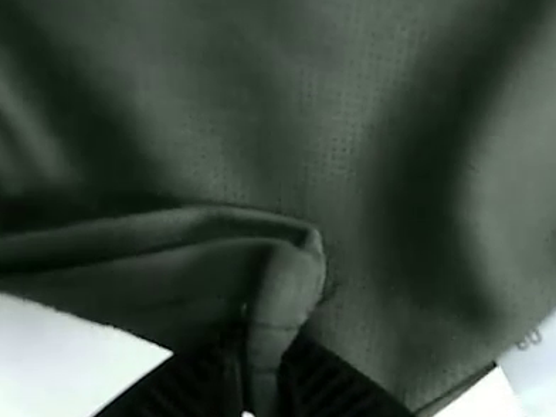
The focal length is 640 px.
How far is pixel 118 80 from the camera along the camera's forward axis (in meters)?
0.111

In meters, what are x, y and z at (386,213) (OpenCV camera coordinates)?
(0.022, 0.001, 0.131)

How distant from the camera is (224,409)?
0.112 metres

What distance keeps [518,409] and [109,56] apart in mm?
153

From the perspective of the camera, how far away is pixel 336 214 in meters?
0.130

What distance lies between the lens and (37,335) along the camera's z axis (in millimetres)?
140

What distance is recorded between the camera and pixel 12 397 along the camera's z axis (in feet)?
0.495

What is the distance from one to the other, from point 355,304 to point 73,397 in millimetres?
73

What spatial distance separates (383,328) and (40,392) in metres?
0.082

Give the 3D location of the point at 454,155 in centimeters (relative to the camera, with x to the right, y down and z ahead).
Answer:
(3.4, -1.0, 12.4)

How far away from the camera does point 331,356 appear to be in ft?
0.386

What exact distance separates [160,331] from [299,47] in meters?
0.065

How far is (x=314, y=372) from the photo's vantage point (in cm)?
11.4

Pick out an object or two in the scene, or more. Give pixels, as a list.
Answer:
- white label (546, 356)

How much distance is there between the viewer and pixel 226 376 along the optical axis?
0.369ft
